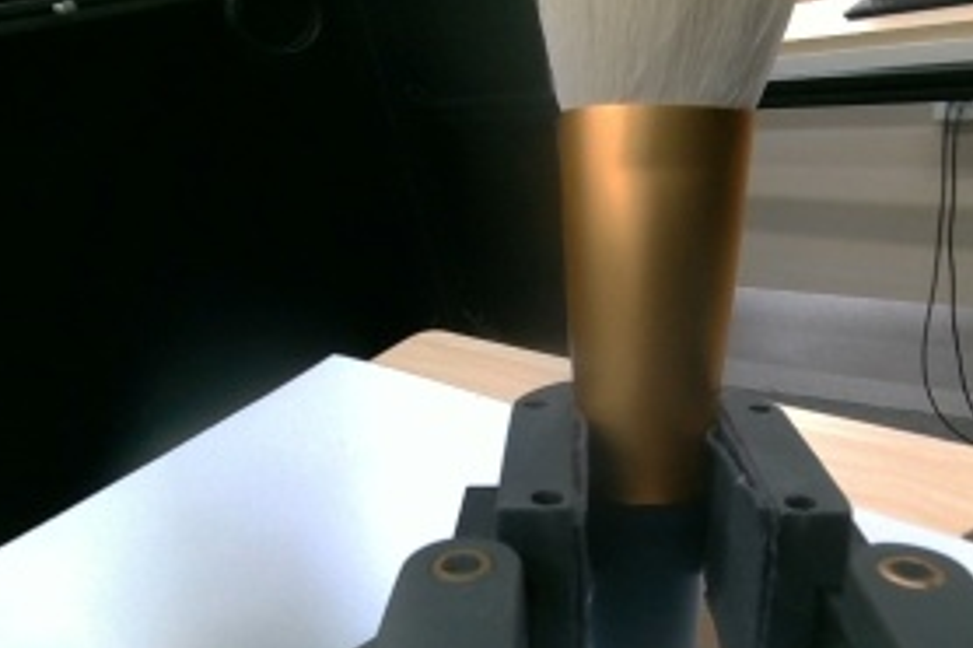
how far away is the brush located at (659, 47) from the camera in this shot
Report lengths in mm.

70mm.

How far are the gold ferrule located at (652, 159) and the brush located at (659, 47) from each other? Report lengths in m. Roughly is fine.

0.01m.

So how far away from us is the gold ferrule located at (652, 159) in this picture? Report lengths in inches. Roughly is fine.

3in.

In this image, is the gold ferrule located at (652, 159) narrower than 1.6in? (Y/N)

Y.

